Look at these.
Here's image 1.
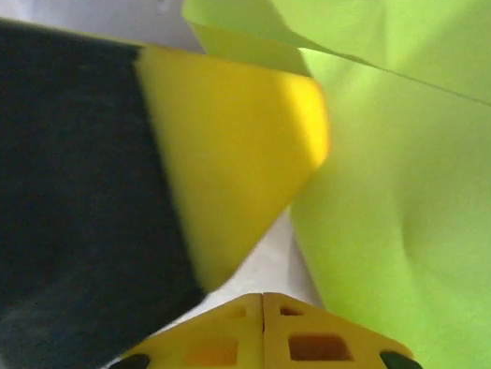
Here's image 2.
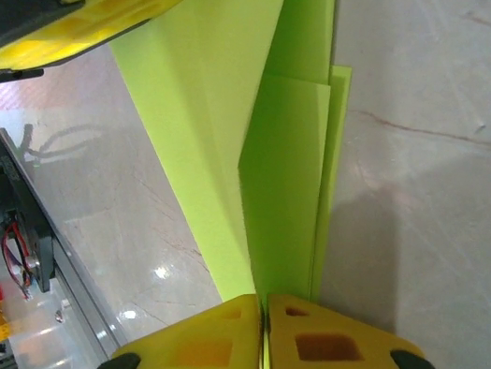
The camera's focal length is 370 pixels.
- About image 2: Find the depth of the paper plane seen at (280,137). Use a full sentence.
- Measured from the camera, the paper plane seen at (280,137) is 8.2 centimeters away.
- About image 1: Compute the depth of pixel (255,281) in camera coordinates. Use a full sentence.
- The camera sees pixel (255,281) at a depth of 10.8 centimeters.
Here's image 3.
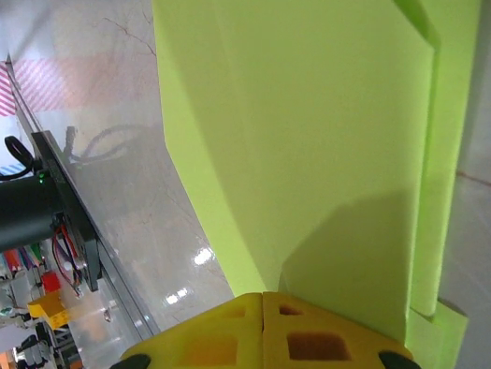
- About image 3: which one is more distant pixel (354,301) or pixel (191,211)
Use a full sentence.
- As for pixel (354,301) and pixel (191,211), the farther away is pixel (191,211).
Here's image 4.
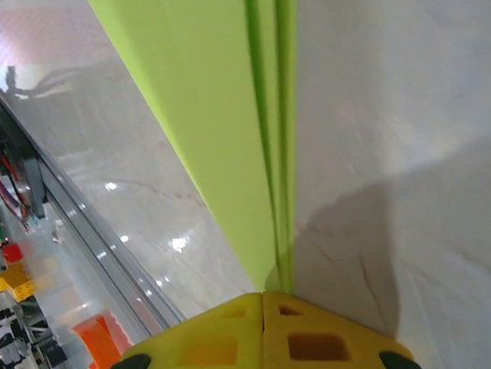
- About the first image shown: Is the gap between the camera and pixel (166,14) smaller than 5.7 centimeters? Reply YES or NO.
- NO
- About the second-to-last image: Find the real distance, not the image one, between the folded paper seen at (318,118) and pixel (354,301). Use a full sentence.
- The distance from the folded paper seen at (318,118) to pixel (354,301) is 3.5 centimeters.
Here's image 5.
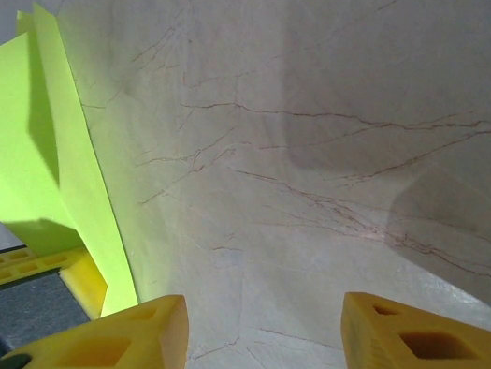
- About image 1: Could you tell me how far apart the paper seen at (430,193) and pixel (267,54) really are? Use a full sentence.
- In the real scene, the paper seen at (430,193) and pixel (267,54) are separated by 4.4 centimeters, point to point.
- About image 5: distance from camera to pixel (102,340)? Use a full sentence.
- By my estimate, pixel (102,340) is 7.3 centimeters from the camera.
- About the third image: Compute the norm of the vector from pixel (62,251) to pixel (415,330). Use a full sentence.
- Pixel (62,251) and pixel (415,330) are 37.8 centimeters apart.
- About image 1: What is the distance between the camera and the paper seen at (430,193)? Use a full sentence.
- From where the picture was taken, the paper seen at (430,193) is about 6.4 centimeters away.
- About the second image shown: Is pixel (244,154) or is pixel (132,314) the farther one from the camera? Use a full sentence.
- Comparing pixel (132,314) and pixel (244,154), the more distant object is pixel (132,314).
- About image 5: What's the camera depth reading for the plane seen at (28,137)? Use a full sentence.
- The distance from the camera to the plane seen at (28,137) is 17.9 centimeters.
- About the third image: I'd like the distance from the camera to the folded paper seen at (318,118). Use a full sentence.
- From the lens, the folded paper seen at (318,118) is about 6.4 centimeters away.
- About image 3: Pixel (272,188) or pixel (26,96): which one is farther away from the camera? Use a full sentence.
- Depth comparison of pixel (272,188) and pixel (26,96): the farther is pixel (26,96).
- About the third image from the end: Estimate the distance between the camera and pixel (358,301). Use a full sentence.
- Pixel (358,301) has a depth from the camera of 6.9 centimeters.
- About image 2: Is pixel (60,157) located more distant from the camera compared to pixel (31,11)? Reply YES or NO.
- YES
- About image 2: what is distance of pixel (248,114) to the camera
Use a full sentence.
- Measured from the camera, pixel (248,114) is 8.9 centimeters away.
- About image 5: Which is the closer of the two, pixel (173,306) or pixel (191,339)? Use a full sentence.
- Between pixel (191,339) and pixel (173,306), the nearer to the camera turns out to be pixel (173,306).
